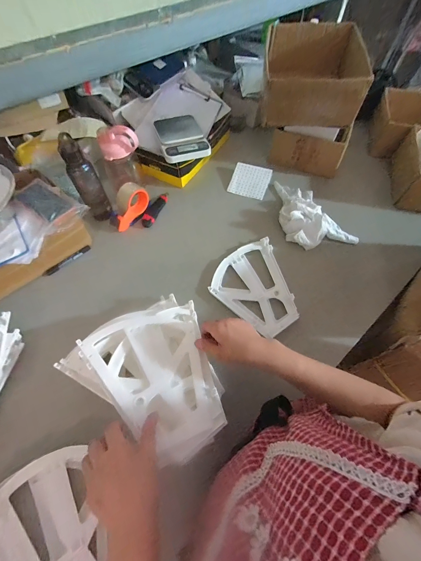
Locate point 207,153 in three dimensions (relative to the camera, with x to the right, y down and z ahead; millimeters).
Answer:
(-9, -395, 769)

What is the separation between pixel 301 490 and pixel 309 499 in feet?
0.040

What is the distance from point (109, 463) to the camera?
0.995 ft

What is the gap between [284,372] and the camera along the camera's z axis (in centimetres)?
38.6

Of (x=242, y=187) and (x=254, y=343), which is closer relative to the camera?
(x=254, y=343)

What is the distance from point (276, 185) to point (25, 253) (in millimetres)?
760

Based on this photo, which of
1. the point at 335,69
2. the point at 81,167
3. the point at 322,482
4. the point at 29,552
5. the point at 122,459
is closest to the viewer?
the point at 322,482

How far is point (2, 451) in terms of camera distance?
0.481 metres

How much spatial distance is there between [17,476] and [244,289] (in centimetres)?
59.0

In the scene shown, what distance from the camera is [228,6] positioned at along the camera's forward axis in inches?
33.30

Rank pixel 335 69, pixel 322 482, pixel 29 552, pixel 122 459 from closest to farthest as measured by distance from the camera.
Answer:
pixel 322 482, pixel 122 459, pixel 29 552, pixel 335 69

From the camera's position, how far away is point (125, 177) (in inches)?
31.45

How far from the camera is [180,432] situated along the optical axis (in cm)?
38.8

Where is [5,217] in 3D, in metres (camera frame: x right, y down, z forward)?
(-0.493, -0.152, 0.594)

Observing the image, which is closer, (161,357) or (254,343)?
(254,343)

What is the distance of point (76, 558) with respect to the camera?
1.303 feet

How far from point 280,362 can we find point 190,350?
0.175 meters

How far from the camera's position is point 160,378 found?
17.60 inches

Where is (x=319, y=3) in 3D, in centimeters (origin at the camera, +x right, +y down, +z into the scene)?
(49.7, -126.8, 113.1)

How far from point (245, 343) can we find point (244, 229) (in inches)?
17.99

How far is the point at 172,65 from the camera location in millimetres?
855

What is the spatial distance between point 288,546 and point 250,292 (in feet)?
1.598

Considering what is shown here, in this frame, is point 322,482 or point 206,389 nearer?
point 322,482
